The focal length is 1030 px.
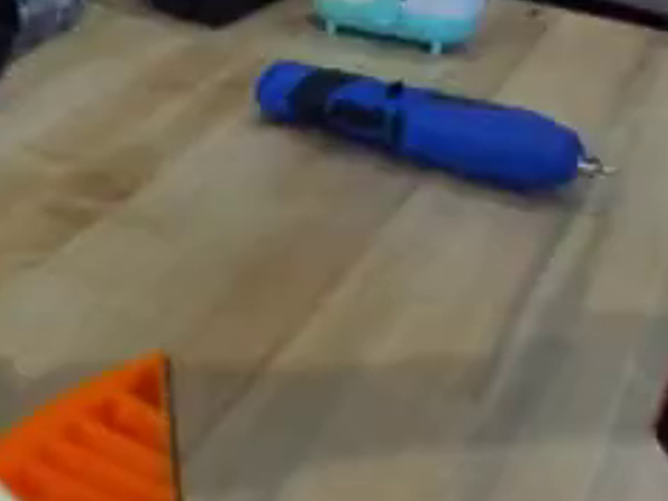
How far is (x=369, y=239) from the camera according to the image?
0.58 metres

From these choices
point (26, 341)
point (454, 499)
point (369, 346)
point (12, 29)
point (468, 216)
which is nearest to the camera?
point (12, 29)

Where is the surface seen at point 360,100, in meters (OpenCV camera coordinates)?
(0.015, -0.091, 0.655)

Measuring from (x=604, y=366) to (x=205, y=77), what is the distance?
0.37m

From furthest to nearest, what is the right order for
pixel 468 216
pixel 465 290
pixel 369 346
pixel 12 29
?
pixel 468 216 → pixel 465 290 → pixel 369 346 → pixel 12 29

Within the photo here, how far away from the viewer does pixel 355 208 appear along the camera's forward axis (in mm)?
605

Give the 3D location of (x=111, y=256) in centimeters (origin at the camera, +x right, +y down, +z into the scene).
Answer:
(-11.5, 0.3, 52.6)

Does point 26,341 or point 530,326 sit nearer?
point 26,341

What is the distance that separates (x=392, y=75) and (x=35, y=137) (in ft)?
0.92

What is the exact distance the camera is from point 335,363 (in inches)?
18.69

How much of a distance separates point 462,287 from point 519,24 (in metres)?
0.43

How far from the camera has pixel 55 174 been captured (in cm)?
59.6

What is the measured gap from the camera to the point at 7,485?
0.12m

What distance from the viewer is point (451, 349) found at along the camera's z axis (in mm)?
498

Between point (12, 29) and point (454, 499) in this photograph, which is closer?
point (12, 29)

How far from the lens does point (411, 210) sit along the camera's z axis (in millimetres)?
610

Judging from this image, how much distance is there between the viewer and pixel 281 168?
63.5 cm

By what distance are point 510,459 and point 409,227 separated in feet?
0.62

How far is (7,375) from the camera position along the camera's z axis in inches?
17.11

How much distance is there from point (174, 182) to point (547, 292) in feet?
0.71

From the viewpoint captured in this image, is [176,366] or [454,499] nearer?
[454,499]

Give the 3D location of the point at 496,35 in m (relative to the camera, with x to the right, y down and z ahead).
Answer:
(0.128, -0.172, 0.885)

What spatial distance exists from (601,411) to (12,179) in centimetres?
34.1
